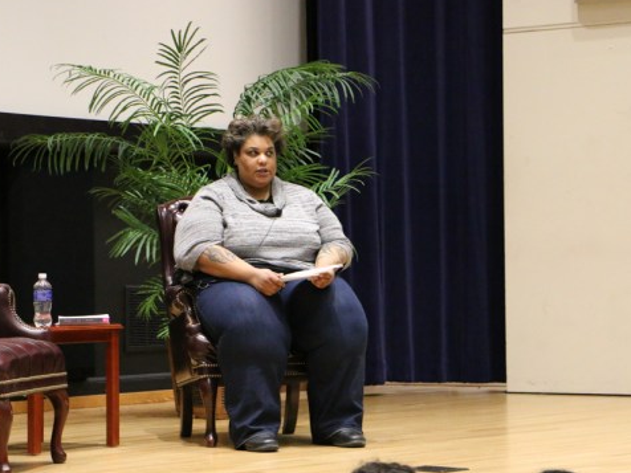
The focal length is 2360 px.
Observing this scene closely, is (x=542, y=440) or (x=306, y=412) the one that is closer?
(x=542, y=440)

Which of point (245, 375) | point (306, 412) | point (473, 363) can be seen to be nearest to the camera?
point (245, 375)

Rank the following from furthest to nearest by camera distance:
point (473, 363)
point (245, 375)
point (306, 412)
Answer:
point (473, 363) → point (306, 412) → point (245, 375)

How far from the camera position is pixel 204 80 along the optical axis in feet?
37.1

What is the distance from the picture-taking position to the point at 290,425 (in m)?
7.93

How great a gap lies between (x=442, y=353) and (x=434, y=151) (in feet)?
3.26

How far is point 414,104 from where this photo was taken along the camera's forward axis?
38.5 feet

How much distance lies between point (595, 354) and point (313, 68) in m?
1.96

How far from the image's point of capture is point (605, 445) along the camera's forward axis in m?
7.09

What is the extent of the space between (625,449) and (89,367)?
400 centimetres

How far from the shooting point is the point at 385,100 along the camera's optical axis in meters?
11.7

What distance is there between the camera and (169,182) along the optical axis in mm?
9367

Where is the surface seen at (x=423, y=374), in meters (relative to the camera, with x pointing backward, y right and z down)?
(-11.72, 0.54, 0.68)

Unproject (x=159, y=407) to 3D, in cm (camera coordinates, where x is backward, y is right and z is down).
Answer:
(-1038, -68, 75)

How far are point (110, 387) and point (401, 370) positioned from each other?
176 inches

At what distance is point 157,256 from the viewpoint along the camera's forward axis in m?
10.1

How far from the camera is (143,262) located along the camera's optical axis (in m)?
11.0

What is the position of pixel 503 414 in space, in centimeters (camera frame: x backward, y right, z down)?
(-923, 73, 70)

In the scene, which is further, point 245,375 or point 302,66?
point 302,66

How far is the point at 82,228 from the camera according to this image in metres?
10.5

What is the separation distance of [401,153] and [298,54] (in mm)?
883

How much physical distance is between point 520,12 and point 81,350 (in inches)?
102

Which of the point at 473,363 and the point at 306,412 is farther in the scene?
the point at 473,363
